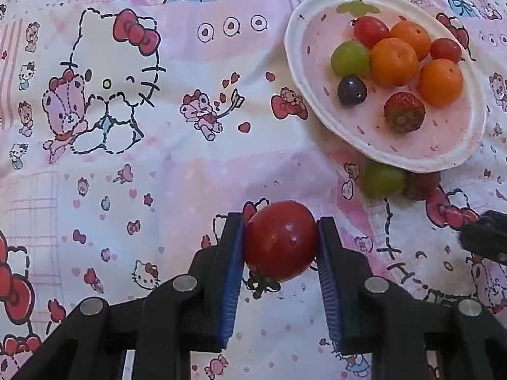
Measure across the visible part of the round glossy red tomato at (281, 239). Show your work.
True size ≈ 3.0 cm
Edges: (281, 200), (281, 281)
Size in pixels = 281 − 200 = 81 px
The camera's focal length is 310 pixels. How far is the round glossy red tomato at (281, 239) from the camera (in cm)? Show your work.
Distance = focal length × true size / size in pixels = 310 × 3.0 / 81 = 11.5 cm
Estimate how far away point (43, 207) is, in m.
0.151
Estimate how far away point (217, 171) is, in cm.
19.6
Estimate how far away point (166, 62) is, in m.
0.224
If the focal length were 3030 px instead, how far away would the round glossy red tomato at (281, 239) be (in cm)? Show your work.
Distance = focal length × true size / size in pixels = 3030 × 3.0 / 81 = 112.2 cm
